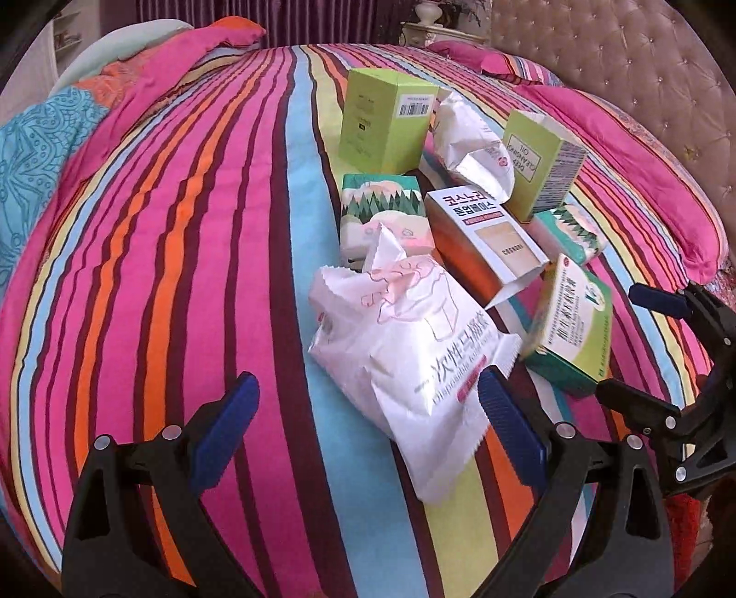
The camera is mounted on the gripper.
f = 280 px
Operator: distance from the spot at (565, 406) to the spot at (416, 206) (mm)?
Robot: 150
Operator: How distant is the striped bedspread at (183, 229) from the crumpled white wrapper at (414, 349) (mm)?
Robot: 185
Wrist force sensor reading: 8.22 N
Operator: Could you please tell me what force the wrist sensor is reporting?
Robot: 8.22 N
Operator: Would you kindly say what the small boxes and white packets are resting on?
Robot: A striped bedspread
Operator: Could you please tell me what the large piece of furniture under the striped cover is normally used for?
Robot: Sleeping or resting
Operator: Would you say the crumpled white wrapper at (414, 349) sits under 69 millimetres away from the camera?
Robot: no
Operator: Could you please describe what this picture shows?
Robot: Several small cartons and crumpled white packets lie on a colourful striped bedspread, with dark gripper fingers at the edges of the view.
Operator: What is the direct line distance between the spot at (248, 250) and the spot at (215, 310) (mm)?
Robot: 45
